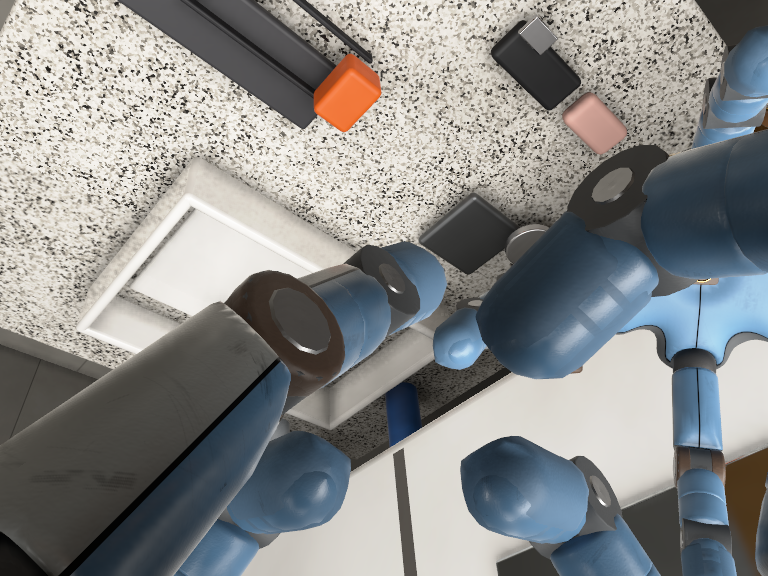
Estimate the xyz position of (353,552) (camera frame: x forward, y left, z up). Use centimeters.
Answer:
(78.3, 3.9, -33.5)

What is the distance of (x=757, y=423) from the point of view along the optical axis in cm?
49.4

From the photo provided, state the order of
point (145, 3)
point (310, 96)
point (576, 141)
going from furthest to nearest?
1. point (576, 141)
2. point (310, 96)
3. point (145, 3)

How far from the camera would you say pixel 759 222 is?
0.278 ft

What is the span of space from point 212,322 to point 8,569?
44mm

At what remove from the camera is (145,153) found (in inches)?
35.22

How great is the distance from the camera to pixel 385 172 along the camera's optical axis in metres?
0.95

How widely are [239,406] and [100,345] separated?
123.2cm

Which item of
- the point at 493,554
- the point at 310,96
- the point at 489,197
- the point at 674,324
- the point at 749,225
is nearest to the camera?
the point at 749,225

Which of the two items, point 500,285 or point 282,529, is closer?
point 500,285

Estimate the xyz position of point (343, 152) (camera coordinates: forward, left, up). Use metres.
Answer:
(0.918, 0.060, 0.201)

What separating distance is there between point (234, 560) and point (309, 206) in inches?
33.86

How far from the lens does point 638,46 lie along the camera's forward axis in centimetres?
83.3

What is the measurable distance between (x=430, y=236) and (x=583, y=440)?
0.49 meters

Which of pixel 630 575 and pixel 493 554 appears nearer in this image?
pixel 630 575

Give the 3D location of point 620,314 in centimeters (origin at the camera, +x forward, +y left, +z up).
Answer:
(10.7, -4.1, -0.5)

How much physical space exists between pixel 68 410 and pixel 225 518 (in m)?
0.10

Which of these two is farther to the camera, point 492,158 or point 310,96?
point 492,158

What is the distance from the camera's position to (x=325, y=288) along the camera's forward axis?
11.7 centimetres

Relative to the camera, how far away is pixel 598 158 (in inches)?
37.82

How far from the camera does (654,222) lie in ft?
0.32

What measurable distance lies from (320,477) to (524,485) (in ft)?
0.15

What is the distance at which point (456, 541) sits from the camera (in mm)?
669
